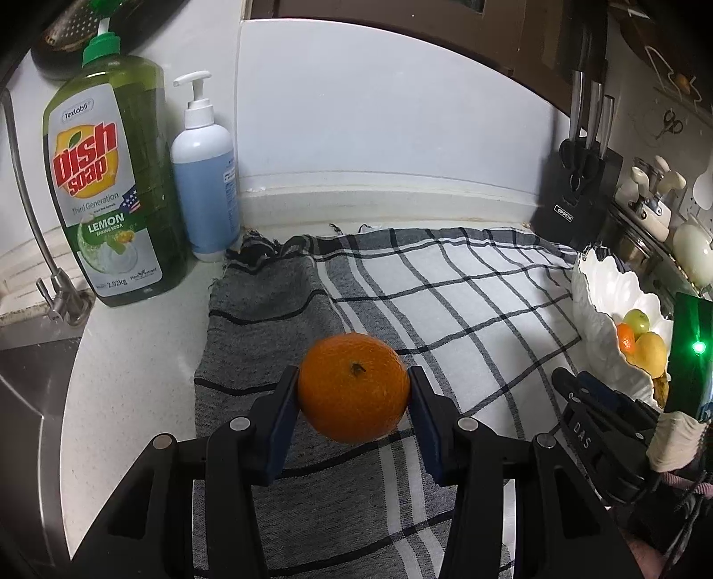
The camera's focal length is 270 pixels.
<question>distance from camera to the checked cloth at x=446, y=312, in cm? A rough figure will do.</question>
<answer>Its depth is about 24 centimetres.</answer>
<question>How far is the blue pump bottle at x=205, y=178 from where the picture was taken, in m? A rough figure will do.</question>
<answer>0.19 metres.</answer>
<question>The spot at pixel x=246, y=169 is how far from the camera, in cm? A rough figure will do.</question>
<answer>I'd say 26 centimetres.</answer>
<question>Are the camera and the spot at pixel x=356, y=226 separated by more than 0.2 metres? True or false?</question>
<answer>True</answer>
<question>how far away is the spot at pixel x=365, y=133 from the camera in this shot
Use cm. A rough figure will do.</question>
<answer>It's roughly 28 centimetres from the lens.</answer>
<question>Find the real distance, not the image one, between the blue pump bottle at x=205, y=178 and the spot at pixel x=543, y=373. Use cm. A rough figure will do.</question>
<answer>It comes to 34 centimetres.</answer>
